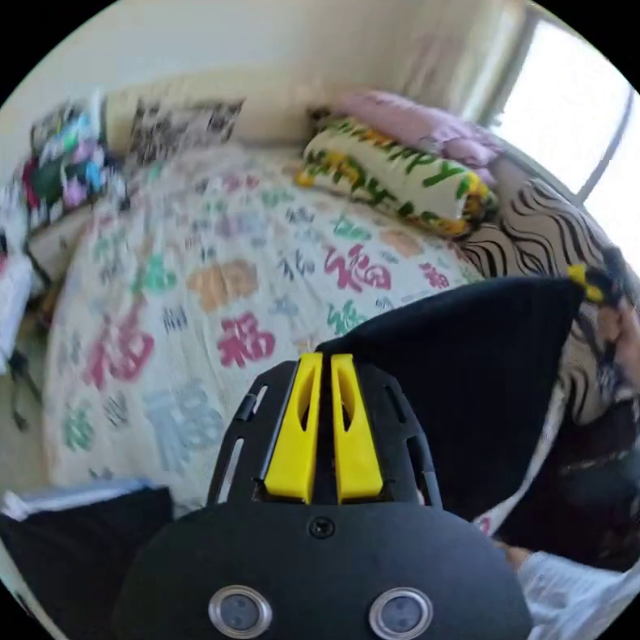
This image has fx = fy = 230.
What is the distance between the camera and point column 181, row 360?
43.2 cm
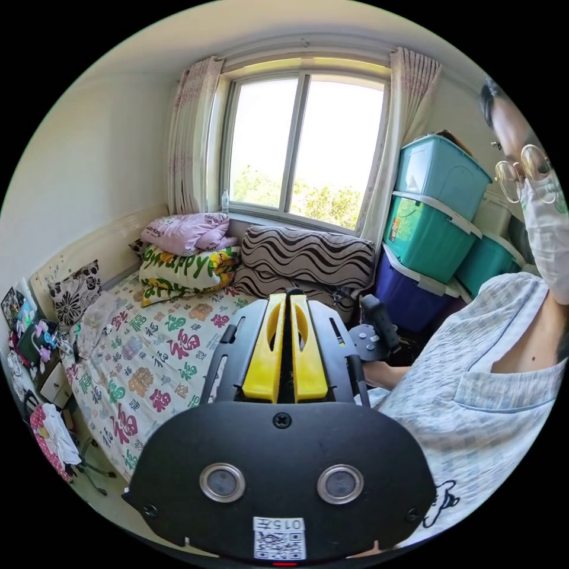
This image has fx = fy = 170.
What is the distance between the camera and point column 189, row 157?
116.0 cm
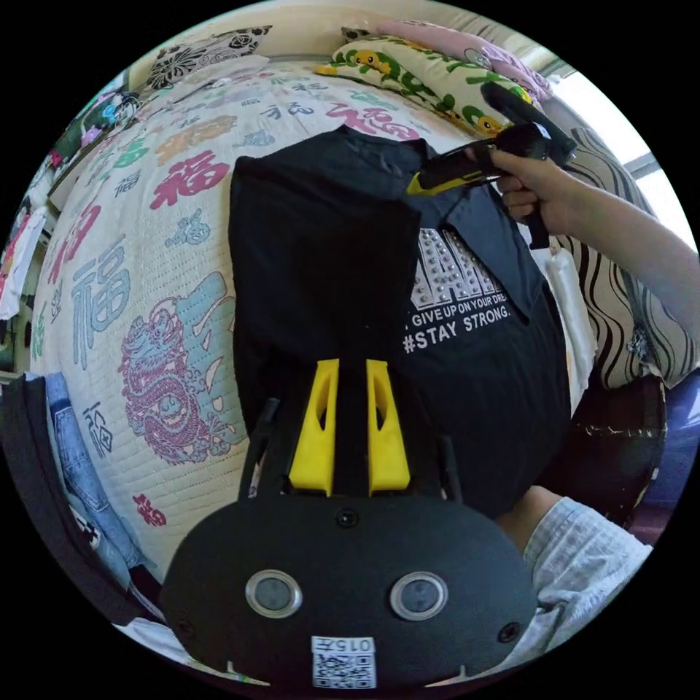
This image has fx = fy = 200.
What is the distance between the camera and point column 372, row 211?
22.9 cm
